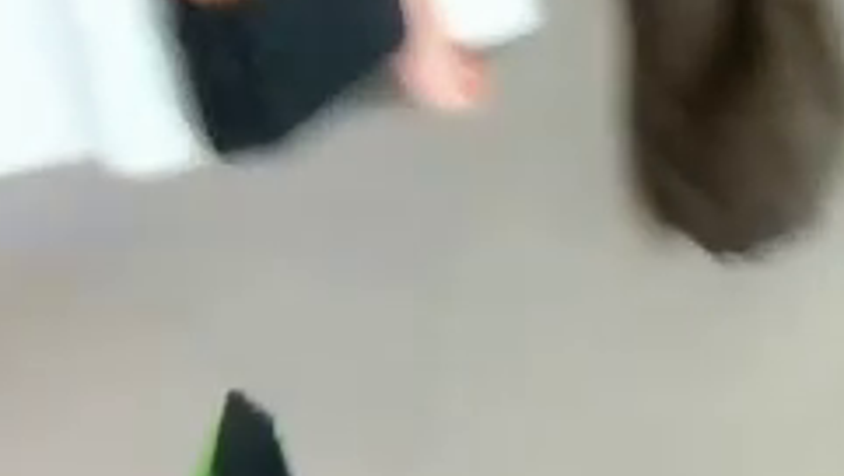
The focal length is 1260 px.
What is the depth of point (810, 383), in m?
0.525
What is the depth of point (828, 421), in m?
0.532
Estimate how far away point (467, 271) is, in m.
0.404
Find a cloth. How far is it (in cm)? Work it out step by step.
Location: (730, 19)
Endpoints: (627, 39), (831, 10)
Apparent size = sqrt((831 - 627)^2 + (39 - 10)^2) = 206 px
Physical size ≈ 8.0 cm
Depth = focal length * physical size / apparent size = 1260 * 8.0 / 206 = 48.9 cm
